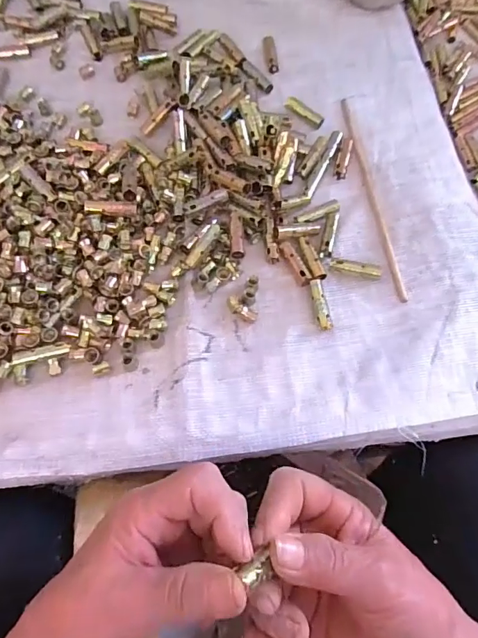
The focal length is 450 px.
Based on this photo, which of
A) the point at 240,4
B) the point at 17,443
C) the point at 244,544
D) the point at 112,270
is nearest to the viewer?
the point at 244,544

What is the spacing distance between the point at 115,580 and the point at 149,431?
0.378ft

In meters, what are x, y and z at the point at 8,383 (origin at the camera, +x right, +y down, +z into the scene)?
(-0.168, 0.047, 0.327)

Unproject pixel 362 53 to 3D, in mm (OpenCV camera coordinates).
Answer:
(129, -276, 469)

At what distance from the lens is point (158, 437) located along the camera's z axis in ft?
1.023

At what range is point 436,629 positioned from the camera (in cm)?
21.7

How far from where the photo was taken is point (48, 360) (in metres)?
0.332

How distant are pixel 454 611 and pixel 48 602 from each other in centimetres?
20.1

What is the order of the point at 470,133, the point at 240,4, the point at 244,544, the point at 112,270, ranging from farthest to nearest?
the point at 240,4
the point at 470,133
the point at 112,270
the point at 244,544

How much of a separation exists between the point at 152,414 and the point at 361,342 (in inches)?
6.57

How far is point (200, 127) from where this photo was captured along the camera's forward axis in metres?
0.408

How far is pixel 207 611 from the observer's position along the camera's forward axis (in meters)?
0.189

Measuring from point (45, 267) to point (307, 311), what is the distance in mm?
207

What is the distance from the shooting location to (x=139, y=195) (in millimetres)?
385

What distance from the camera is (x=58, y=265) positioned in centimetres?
35.1

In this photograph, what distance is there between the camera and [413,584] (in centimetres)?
22.1

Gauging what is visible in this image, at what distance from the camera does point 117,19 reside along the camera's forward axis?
0.479m

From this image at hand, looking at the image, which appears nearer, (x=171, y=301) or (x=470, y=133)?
(x=171, y=301)

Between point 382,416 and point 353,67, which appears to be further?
point 353,67

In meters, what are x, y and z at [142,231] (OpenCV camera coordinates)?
(-0.081, -0.074, 0.377)

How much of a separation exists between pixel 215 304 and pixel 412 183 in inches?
8.57

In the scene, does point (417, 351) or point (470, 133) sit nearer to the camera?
point (417, 351)
